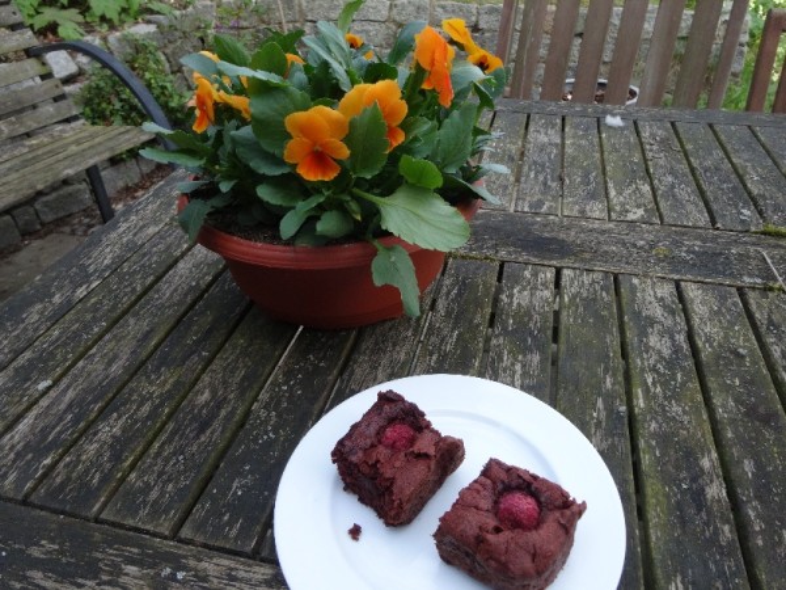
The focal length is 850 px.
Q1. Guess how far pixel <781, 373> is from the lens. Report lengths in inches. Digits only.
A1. 25.9

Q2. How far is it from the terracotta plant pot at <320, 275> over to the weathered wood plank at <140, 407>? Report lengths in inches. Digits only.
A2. 6.5

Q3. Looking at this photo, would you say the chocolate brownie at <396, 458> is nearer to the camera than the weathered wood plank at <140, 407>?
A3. yes

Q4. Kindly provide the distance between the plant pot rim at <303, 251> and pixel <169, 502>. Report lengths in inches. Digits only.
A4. 7.7

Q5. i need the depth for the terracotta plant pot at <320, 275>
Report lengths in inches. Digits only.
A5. 24.9

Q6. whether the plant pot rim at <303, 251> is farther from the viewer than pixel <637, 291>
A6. no

